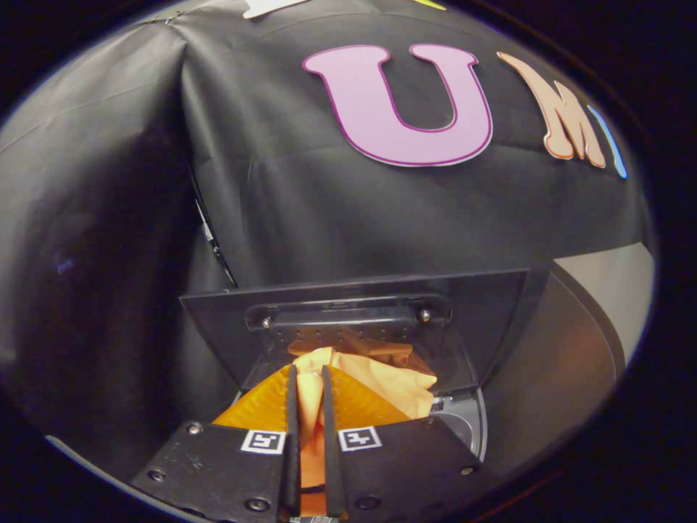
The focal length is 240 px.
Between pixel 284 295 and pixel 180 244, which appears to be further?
pixel 180 244

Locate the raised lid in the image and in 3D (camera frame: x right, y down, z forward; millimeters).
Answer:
(351, 305), at (3, 40, 186)

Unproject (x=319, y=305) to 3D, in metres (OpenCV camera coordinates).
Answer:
(-0.023, 0.041, 0.188)

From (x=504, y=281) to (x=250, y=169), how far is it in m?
0.383

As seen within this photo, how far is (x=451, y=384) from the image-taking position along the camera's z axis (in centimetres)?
23.9

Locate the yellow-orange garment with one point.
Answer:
[376,381]

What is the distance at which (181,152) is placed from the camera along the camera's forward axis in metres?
0.253

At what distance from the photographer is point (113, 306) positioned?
18.1 cm

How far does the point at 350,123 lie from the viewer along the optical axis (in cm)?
32.1

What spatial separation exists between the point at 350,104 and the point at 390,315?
35.5 cm

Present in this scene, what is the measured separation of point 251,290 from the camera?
0.614ft

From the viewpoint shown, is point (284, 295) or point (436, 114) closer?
point (284, 295)

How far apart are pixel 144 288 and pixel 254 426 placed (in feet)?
0.976

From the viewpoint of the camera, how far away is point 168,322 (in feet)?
0.903

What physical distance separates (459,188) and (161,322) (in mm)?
531

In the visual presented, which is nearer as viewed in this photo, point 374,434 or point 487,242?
point 374,434

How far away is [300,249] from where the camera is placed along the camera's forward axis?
17.01 inches

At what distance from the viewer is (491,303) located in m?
0.182

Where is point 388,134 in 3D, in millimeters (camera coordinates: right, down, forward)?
(72, -230, 323)
